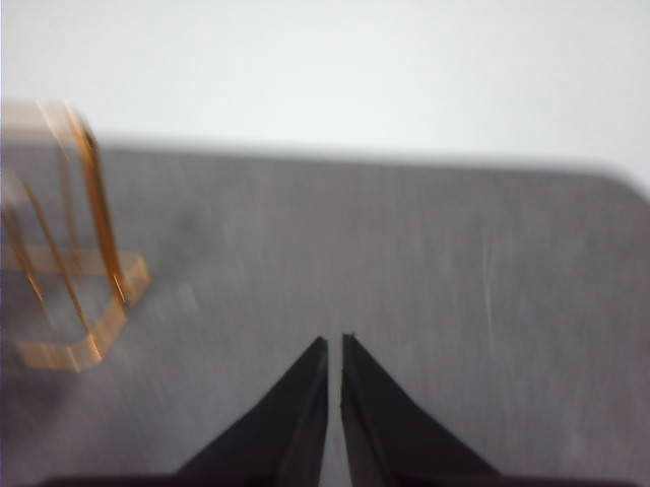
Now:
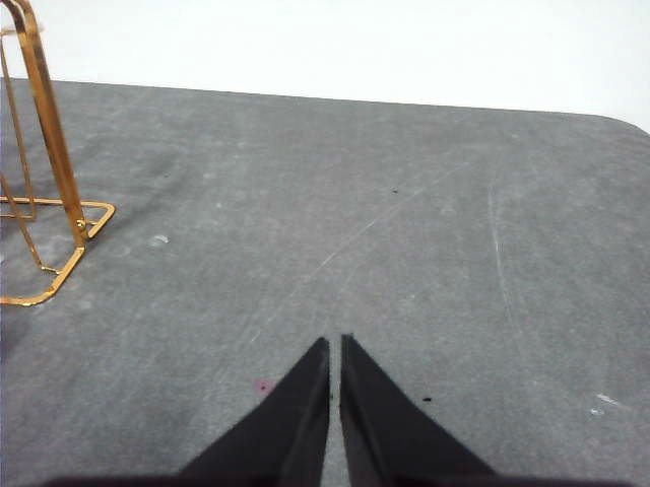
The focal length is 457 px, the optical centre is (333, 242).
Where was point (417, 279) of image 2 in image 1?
[420, 336]
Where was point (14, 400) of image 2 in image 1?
[70, 454]
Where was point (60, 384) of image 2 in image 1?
[109, 438]
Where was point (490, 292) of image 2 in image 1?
[486, 348]
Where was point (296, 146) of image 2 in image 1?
[308, 202]
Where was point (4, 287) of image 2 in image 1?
[54, 347]
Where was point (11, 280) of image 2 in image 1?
[60, 340]
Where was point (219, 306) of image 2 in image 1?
[244, 364]
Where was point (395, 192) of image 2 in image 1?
[400, 248]
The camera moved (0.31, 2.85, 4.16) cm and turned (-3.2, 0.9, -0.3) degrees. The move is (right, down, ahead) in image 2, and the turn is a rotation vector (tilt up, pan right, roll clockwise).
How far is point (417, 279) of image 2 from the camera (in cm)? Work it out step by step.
Match in image 1: (420, 336)
Lens distortion: small
Without the rotation = (420, 336) rotated by (3.2, -0.9, 0.3) degrees = (411, 310)
Shift in y = 310 - 279 = 31 px
Pixels from centre = 310 - 242 = 68 px
Depth = (focal length · move down - pixels from centre · move ahead) / shift = (457 · 2.85 - 68 · 4.16) / 31 = (1302.45 - 282.88) / 31 = 1019.57 / 31 = 32.9 cm
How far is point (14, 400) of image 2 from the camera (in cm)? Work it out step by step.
Match in image 1: (70, 454)
Lens distortion: small
Without the rotation = (70, 454) rotated by (3.2, -0.9, 0.3) degrees = (66, 424)
Shift in x = 66 - 14 = 52 px
Pixels from centre = 66 - 333 = -267 px
Depth = (focal length · move right - pixels from centre · move ahead) / shift = (457 · 0.31 - (-267) · 4.16) / 52 = (141.67 - (-1110.72)) / 52 = 1252.39 / 52 = 24.1 cm
